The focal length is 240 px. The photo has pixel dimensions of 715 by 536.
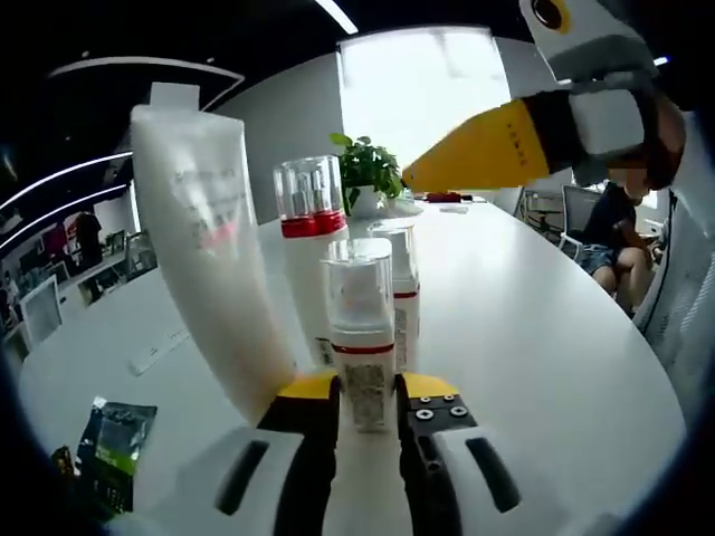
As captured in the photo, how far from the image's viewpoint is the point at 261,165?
2.58 metres

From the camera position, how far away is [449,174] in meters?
0.07

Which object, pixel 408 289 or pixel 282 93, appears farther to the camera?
pixel 282 93

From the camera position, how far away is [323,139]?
227.2 cm

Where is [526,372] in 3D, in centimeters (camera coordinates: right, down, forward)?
(13.9, 8.7, 14.8)

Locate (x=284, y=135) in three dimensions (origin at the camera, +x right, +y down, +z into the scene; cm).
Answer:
(-91.4, -157.7, 237.8)

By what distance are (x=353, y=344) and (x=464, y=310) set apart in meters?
0.20

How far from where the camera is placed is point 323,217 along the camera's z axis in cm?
14.4

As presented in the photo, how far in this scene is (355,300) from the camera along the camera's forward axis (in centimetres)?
8.4

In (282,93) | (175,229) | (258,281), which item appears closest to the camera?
(175,229)

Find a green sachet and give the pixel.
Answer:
(115, 438)

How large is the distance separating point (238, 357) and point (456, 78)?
8.940 ft

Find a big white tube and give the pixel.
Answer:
(210, 248)

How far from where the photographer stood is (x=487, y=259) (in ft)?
1.27

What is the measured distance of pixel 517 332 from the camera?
0.648ft

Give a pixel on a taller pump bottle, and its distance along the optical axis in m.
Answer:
(306, 248), 0.143 m

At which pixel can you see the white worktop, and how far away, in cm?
(537,335), 18.5 cm

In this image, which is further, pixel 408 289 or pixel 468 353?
pixel 468 353

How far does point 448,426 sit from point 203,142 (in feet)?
0.43

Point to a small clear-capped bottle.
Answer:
[361, 331]

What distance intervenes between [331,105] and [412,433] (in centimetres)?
277.3

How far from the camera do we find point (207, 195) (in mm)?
66
